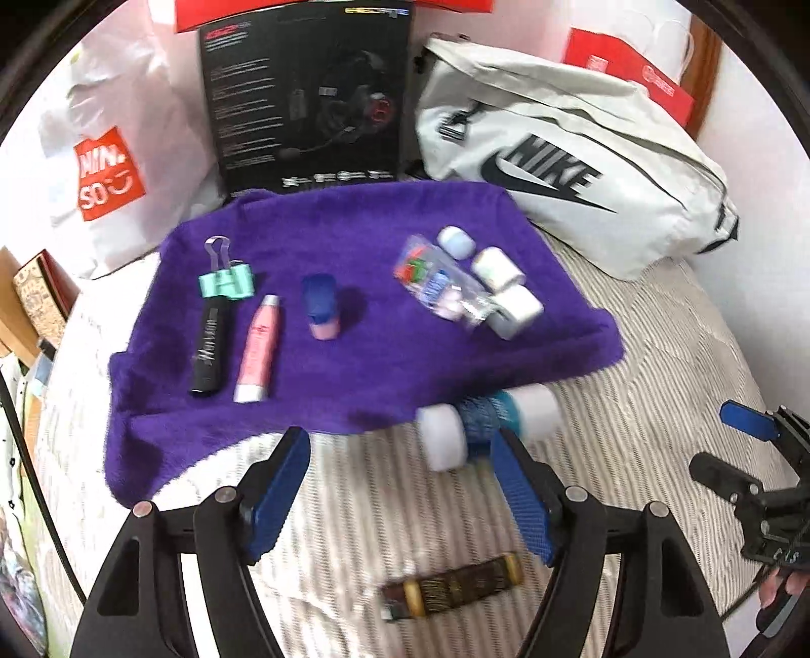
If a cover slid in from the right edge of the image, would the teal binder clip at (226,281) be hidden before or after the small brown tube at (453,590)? after
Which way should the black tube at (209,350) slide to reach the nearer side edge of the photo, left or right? left
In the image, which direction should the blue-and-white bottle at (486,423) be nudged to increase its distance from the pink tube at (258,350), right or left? right
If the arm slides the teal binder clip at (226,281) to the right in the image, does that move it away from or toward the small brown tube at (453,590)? toward
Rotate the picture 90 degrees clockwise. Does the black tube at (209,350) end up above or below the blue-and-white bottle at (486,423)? above
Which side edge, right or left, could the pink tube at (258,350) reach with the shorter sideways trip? left
